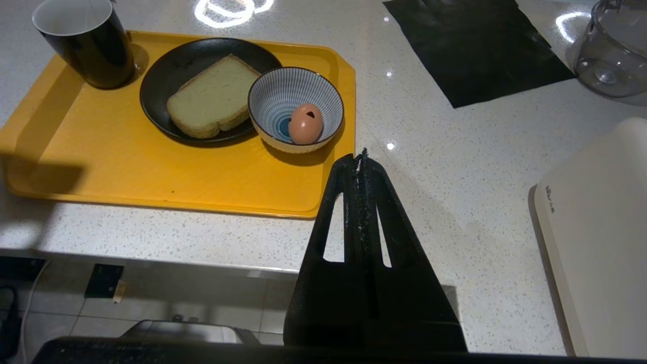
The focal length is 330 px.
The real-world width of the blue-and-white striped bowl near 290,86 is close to 107 mm.
